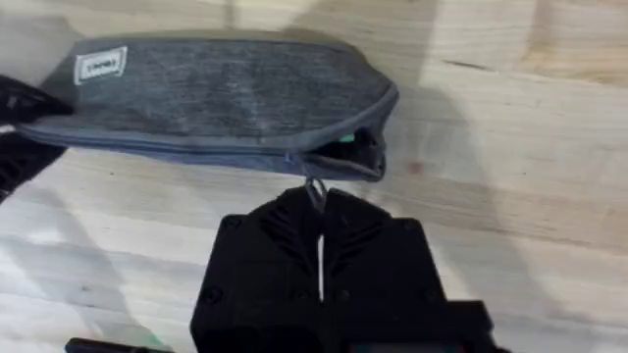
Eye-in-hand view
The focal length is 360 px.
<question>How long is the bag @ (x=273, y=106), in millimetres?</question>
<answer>221 mm</answer>
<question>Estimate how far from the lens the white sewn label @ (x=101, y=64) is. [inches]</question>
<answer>9 in</answer>
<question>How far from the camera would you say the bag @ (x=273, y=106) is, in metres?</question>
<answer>0.20 m</answer>
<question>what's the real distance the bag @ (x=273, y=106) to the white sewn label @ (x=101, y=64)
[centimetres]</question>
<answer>12 cm</answer>
